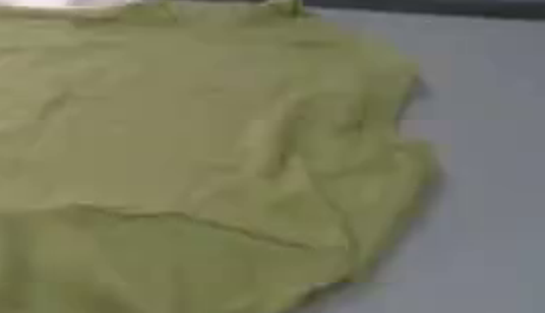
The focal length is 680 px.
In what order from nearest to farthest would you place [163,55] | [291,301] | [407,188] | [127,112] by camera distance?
[291,301]
[407,188]
[127,112]
[163,55]

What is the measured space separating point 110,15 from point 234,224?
1.229 ft

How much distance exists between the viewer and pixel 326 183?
0.35 metres

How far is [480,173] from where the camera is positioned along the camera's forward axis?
0.38m

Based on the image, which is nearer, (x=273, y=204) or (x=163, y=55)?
(x=273, y=204)

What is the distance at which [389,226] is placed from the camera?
315 millimetres

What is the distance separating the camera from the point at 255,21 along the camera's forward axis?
2.052ft

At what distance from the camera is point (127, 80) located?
0.47 meters

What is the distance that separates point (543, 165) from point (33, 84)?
0.32m

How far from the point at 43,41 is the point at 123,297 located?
0.36 m

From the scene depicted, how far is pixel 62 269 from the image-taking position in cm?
25.2

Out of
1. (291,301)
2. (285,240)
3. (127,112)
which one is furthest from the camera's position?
(127,112)

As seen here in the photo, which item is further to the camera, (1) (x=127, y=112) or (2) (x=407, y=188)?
(1) (x=127, y=112)

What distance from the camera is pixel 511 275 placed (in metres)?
0.29

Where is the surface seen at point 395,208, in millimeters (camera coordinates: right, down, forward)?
(55, 25, 330)

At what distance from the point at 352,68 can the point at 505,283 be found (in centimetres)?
25.9

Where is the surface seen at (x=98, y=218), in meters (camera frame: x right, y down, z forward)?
(-0.078, 0.028, 0.294)

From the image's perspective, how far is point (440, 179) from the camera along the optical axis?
1.205 ft

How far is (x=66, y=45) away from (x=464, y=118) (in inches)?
11.89

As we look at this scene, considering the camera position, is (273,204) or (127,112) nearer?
(273,204)

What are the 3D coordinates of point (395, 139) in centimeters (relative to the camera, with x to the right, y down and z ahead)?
(6.6, -0.9, 40.1)

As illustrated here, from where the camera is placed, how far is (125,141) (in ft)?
1.24

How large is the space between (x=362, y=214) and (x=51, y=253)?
0.469 feet
